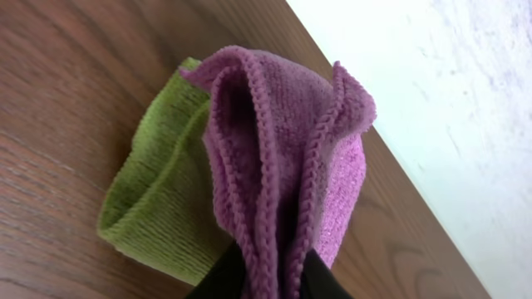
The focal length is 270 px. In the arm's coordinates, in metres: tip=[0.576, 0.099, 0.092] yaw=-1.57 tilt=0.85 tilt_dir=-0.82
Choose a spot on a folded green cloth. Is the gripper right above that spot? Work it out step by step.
Folded green cloth: at (154, 199)
Going straight down, the gripper lands at: (205, 224)
Error right in the picture ≈ -0.022 m
Error up in the picture ≈ 0.013 m
Picture right, in the arm's axes = (cos(yaw), sin(yaw)) = (cos(-1.57), sin(-1.57)) = (0.001, -1.000)
Picture up, in the arm's axes = (-sin(yaw), cos(yaw)) = (1.000, 0.001)
Move = error right × picture right + error up × picture up = -0.022 × (0.001, -1.000) + 0.013 × (1.000, 0.001) = (0.013, 0.022) m
New position = tip + move = (0.576, 0.099) + (0.013, 0.022) = (0.589, 0.121) m
Distance to move = √(0.013² + 0.022²) = 0.026 m
Lined up (within 0.02 m)? 0.026 ≥ 0.02, so no
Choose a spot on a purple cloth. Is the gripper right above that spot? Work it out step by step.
Purple cloth: at (283, 158)
Going straight down, the gripper lands at: (205, 224)
Error right in the picture ≈ -0.006 m, ignoring height (the point only appears right of the landing spot because of the viewpoint)
Error up in the picture ≈ 0.030 m
Picture right, in the arm's axes = (cos(yaw), sin(yaw)) = (cos(-1.57), sin(-1.57)) = (0.001, -1.000)
Picture up, in the arm's axes = (-sin(yaw), cos(yaw)) = (1.000, 0.001)
Move = error right × picture right + error up × picture up = -0.006 × (0.001, -1.000) + 0.030 × (1.000, 0.001) = (0.030, 0.006) m
New position = tip + move = (0.576, 0.099) + (0.030, 0.006) = (0.606, 0.105) m
Distance to move = √(0.030² + 0.006²) = 0.031 m
Lined up (within 0.02 m)? 0.031 ≥ 0.02, so no
